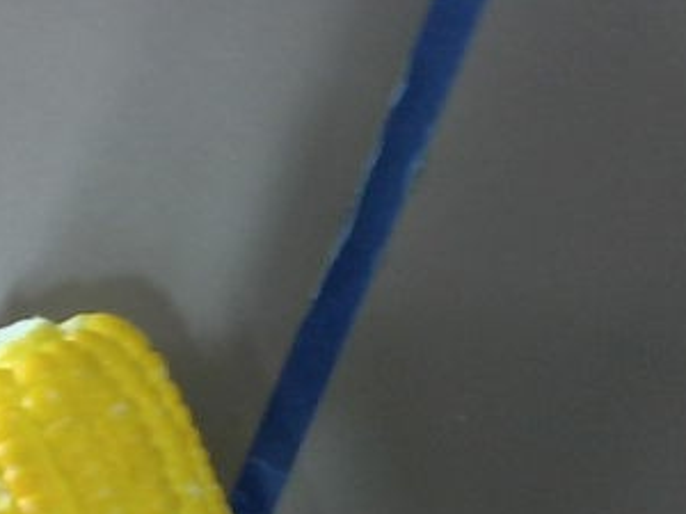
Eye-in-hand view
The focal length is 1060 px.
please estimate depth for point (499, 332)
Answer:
Close to 22.4 centimetres.
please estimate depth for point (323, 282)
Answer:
Close to 22.0 centimetres.
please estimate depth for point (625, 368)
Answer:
Close to 22.7 centimetres.
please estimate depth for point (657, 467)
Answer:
Close to 22.9 centimetres.
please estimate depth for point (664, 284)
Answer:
Close to 22.5 centimetres.
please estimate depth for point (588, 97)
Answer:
Close to 22.0 centimetres.
